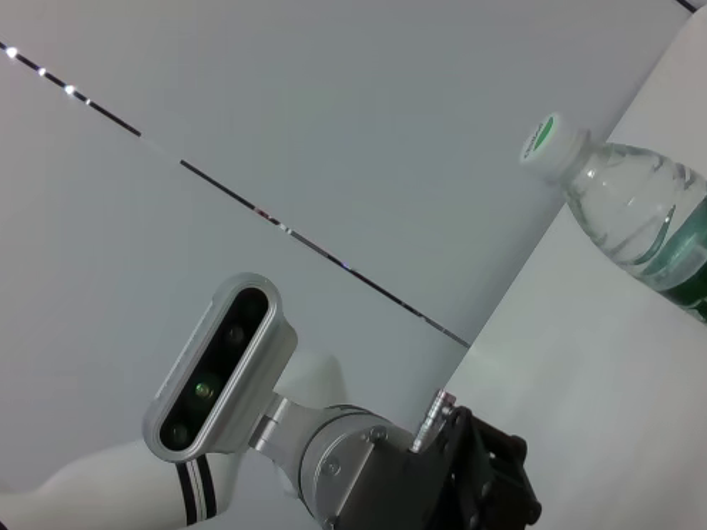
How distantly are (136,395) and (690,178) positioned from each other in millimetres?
603

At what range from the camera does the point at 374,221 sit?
86.1 cm

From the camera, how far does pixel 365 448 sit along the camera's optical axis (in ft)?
1.246

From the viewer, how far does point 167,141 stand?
0.825 m

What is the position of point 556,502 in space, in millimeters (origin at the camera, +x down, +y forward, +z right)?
(156, 573, 134)

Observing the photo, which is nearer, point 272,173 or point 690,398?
point 690,398

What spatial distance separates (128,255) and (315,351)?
0.206 meters

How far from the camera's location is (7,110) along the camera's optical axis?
0.804 m

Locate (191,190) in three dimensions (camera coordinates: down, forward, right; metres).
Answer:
(-0.072, 0.835, -0.156)

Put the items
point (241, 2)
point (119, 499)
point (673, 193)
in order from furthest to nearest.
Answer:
point (241, 2) → point (119, 499) → point (673, 193)

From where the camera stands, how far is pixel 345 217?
85.7 centimetres

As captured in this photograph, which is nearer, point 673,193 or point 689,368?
point 673,193

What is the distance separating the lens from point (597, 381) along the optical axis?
0.612 m

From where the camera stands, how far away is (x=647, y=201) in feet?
1.367

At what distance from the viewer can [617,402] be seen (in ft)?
1.887

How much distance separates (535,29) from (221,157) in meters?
0.331

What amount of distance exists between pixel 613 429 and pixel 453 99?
40.1 centimetres

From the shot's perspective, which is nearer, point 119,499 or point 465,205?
point 119,499

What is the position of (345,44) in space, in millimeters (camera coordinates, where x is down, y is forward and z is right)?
(-212, 827, -8)

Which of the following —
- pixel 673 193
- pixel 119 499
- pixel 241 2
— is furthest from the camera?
pixel 241 2

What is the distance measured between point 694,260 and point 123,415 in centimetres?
61.0

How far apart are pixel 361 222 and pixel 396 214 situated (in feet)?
0.121

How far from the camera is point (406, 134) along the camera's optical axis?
84.9cm
